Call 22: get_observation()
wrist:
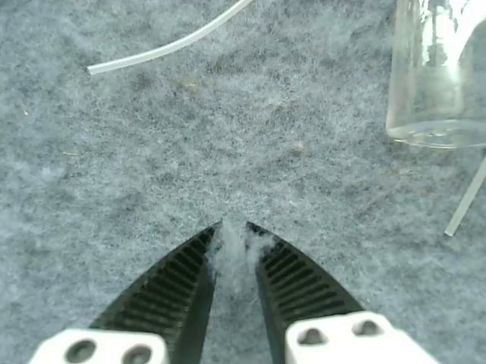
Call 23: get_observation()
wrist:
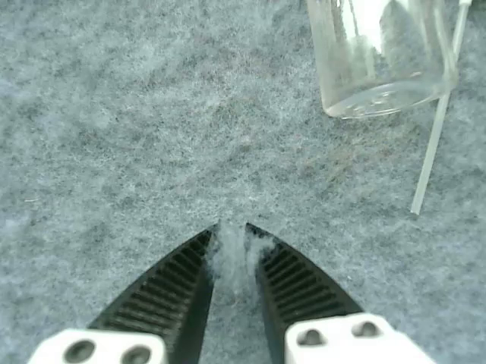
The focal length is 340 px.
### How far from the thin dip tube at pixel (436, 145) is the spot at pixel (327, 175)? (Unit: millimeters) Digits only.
42

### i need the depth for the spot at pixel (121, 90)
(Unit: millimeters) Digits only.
145

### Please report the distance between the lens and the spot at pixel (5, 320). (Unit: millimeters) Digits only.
142

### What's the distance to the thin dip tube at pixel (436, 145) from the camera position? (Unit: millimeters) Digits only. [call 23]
132

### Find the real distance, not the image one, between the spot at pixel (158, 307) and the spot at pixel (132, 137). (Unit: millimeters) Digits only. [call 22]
77

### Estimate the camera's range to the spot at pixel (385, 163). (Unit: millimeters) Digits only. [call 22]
138

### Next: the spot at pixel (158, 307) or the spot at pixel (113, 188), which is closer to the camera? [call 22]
spot at pixel (158, 307)

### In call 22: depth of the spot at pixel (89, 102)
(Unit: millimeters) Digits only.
144

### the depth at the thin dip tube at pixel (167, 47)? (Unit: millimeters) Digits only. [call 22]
145

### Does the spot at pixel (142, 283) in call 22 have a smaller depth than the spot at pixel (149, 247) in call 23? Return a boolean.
True

